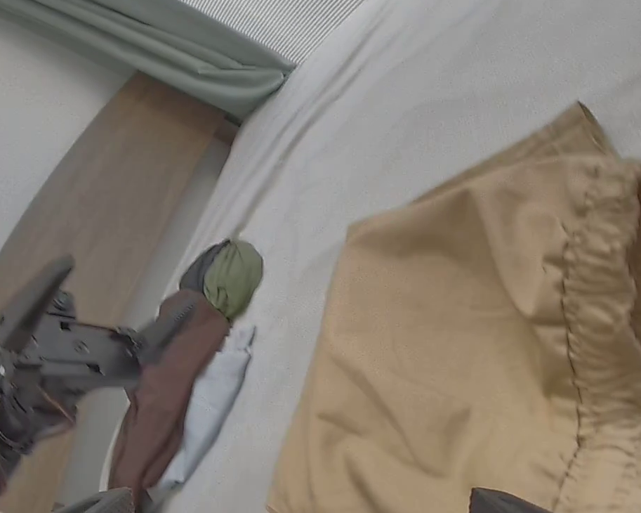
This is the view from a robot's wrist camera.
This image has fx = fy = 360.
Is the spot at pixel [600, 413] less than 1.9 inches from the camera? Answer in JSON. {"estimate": false}
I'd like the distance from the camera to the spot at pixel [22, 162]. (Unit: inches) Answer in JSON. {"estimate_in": 35.7}
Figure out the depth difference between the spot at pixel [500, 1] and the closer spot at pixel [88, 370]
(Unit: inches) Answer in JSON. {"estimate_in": 5.3}
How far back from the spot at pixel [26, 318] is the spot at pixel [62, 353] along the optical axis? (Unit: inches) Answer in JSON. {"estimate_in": 1.7}
